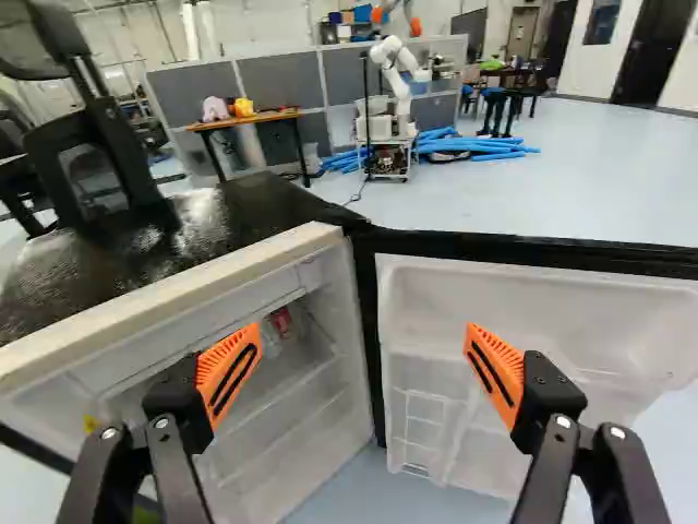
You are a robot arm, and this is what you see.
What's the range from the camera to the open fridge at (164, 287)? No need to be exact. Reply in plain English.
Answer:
From the viewpoint of this photo, the open fridge at (164, 287) is 30 centimeters away.
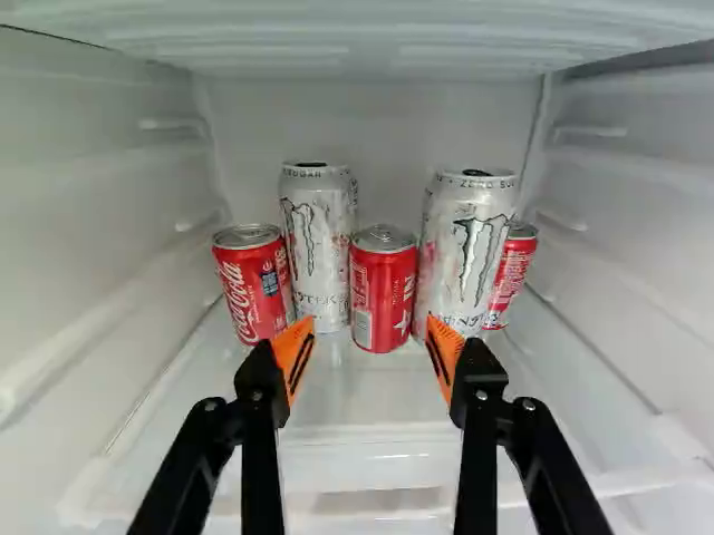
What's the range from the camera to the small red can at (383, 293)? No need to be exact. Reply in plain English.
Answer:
From the viewpoint of this photo, the small red can at (383, 293) is 21 centimeters away.
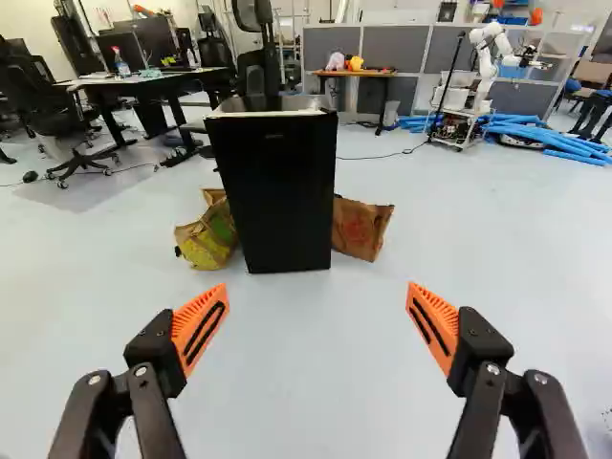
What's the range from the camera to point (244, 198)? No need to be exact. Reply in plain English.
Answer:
From the viewpoint of this photo, point (244, 198) is 97 centimeters away.
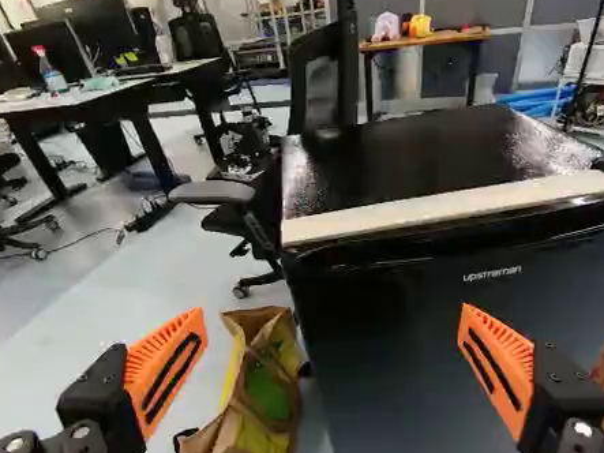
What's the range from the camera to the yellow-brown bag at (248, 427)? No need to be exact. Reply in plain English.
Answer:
From the viewpoint of this photo, the yellow-brown bag at (248, 427) is 79 centimeters away.
